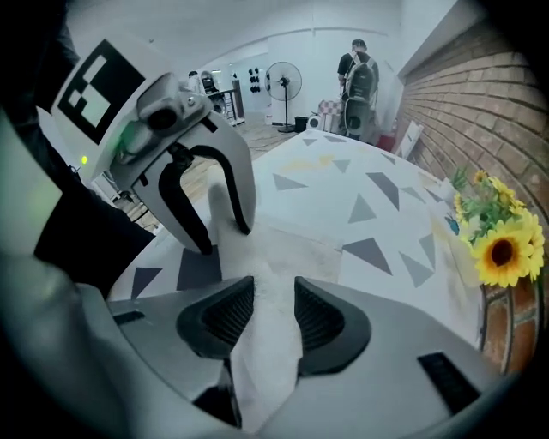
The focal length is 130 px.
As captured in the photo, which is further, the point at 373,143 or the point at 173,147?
the point at 373,143

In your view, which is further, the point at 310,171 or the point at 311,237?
the point at 310,171

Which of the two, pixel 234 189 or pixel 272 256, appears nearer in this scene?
pixel 234 189

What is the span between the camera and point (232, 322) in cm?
6.4

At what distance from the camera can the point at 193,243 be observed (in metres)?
0.112

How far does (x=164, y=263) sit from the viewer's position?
147 millimetres

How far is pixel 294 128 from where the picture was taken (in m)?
2.594

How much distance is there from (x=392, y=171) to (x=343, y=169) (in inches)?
6.15

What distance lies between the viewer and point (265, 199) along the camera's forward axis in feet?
0.715

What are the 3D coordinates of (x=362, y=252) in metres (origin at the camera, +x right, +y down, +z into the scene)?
(0.114, 0.048, 0.150)

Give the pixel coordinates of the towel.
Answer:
[270, 352]

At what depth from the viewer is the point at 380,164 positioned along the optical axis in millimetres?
290

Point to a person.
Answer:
[358,74]

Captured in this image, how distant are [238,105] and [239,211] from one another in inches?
175.78

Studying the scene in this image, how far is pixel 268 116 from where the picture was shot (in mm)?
2894

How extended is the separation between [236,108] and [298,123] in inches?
79.60

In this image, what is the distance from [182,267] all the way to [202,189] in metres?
1.615

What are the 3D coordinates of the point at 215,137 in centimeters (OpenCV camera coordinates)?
(-4.8, -6.3, 8.9)

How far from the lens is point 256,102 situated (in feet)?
9.296
